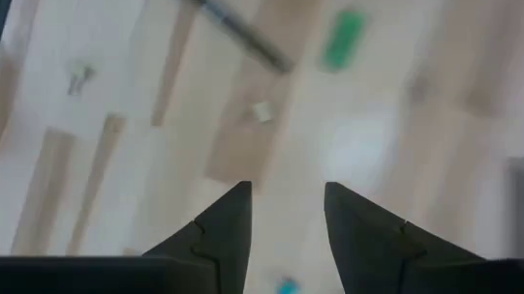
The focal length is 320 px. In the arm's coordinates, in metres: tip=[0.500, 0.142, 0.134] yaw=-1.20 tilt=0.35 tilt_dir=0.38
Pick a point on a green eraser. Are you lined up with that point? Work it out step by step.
Green eraser: at (352, 20)
Spot straight below the gripper: (273, 161)
Offset right in the picture ~ 0.062 m
Offset up in the picture ~ 0.111 m
Picture right, in the arm's axes = (cos(yaw), sin(yaw)) = (cos(-1.20), sin(-1.20)) = (0.362, -0.932)
Picture up, in the arm's axes = (-sin(yaw), cos(yaw)) = (0.932, 0.362)
Move = offset right * picture right + offset up * picture up = 0.062 * (0.362, -0.932) + 0.111 * (0.932, 0.362) = (0.126, -0.018) m
Goal = tip + move = (0.500, 0.142) + (0.126, -0.018) = (0.626, 0.124) m
Distance to move = sqrt(0.126**2 + (-0.018)**2) = 0.127 m
Lined up (within 0.02 m)? 0.127 >= 0.02, so no
